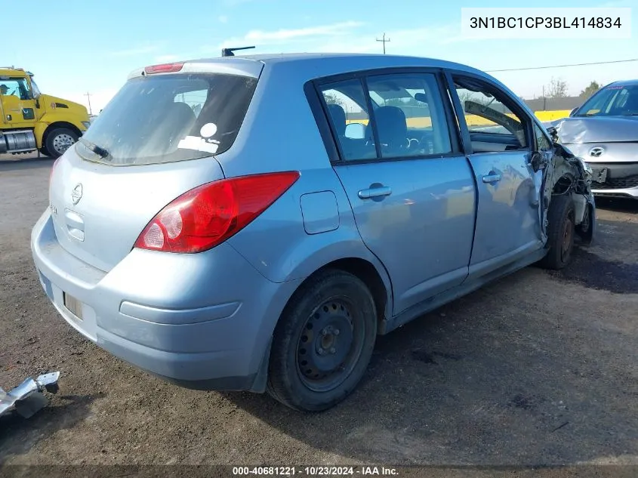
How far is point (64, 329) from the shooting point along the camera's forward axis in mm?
3510

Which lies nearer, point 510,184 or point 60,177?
point 60,177

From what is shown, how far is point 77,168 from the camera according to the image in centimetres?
262

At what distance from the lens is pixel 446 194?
3018 millimetres

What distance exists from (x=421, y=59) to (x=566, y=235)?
7.71ft

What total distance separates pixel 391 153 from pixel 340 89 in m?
0.45

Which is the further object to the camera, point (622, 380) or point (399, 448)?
point (622, 380)

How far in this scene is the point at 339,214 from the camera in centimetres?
241

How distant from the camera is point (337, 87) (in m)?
2.65

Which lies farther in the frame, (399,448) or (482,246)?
(482,246)

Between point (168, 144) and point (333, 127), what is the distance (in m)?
0.79

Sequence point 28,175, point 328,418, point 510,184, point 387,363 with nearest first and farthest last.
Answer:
1. point 328,418
2. point 387,363
3. point 510,184
4. point 28,175

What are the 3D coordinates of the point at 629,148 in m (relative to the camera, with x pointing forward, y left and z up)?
(6.30, -3.77, 1.10)

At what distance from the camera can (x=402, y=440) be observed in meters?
2.38

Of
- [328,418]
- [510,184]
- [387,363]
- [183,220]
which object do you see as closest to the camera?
[183,220]

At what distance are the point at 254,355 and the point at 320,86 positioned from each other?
4.36 feet

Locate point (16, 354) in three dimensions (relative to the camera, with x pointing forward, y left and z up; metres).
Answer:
(3.18, 1.86, -0.71)

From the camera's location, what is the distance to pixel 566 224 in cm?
454

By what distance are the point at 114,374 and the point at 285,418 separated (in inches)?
42.5

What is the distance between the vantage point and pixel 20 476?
7.17 feet

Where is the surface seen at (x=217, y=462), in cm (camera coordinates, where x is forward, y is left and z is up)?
(227, 45, -98)

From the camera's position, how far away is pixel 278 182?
2223 mm

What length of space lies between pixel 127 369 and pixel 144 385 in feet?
0.72
